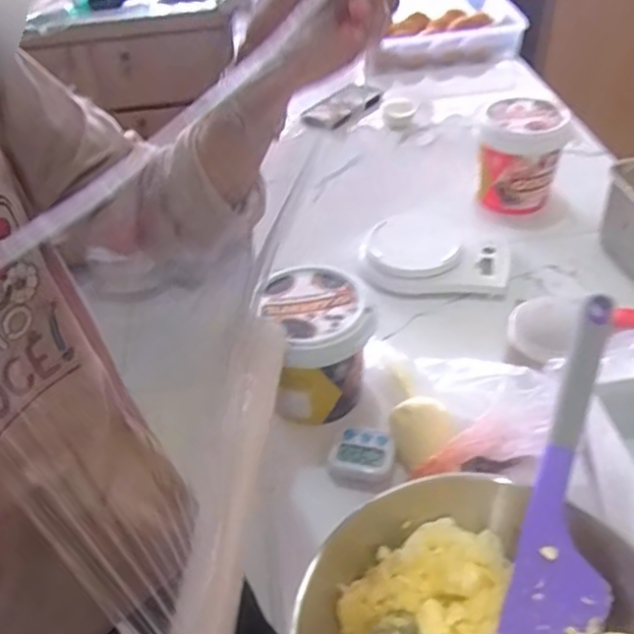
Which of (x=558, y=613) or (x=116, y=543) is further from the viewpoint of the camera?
(x=116, y=543)

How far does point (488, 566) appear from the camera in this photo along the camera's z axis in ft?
1.615

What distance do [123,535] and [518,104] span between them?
75.3cm

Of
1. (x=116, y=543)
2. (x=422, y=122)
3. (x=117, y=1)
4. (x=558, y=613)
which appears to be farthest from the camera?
(x=117, y=1)

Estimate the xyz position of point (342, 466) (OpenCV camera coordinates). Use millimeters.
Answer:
(25, 147, 616)

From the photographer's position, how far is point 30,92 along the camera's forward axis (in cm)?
44.9

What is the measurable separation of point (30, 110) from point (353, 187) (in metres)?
0.629

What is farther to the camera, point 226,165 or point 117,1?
point 117,1

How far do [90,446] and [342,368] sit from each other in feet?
0.796

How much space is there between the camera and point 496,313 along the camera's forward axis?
31.08 inches

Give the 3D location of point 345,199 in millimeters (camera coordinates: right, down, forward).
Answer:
(46, -188, 1026)

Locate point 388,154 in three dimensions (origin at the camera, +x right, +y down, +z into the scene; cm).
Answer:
(12.3, -27.5, 109.2)

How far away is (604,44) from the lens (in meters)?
1.880

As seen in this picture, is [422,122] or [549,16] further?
[549,16]

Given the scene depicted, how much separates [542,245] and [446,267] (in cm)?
16.7

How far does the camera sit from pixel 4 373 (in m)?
0.500

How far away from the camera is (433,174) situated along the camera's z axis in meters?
1.110

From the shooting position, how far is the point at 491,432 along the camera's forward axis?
1.865ft

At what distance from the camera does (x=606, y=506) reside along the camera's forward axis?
0.544 metres

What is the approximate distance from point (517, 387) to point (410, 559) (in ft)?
0.622

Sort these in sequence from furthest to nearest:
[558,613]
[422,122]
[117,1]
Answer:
[117,1], [422,122], [558,613]

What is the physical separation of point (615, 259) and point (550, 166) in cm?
16.1

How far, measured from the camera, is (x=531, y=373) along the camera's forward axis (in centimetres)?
59.4
